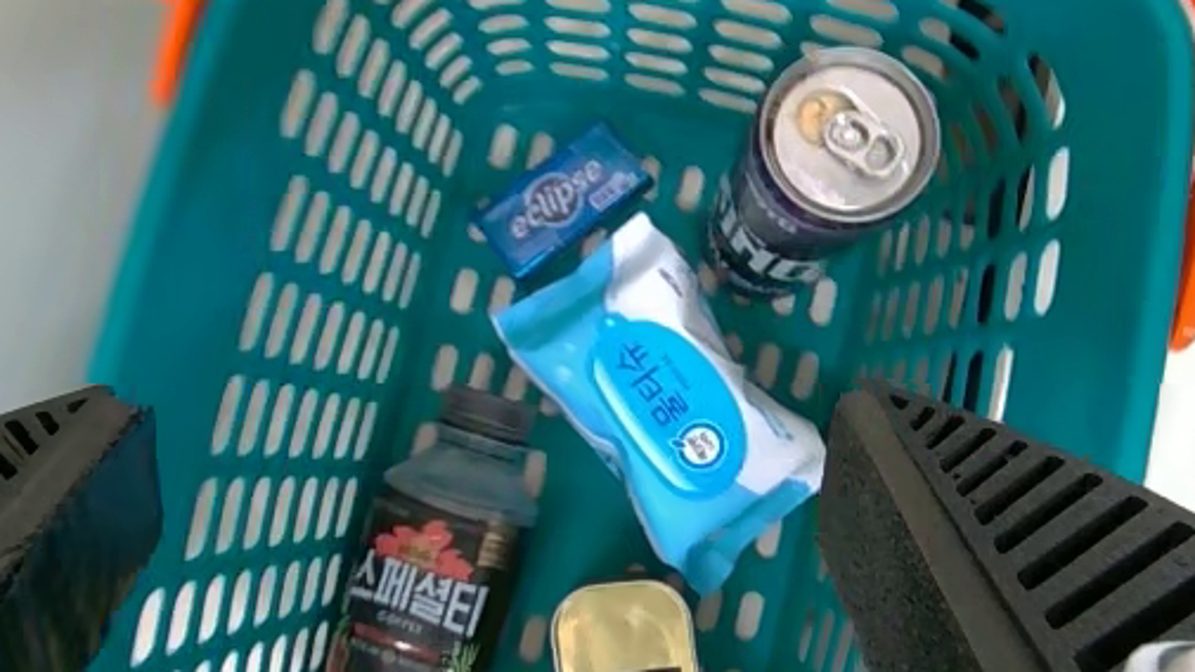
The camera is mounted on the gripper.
If someone looks at this photo as it is, which side, right or left, should they search for the teal plastic basket @ 1122,86?
right
Which side of the teal plastic basket @ 1122,86 would you tap to send it toward the middle of the picture, right or left?
right
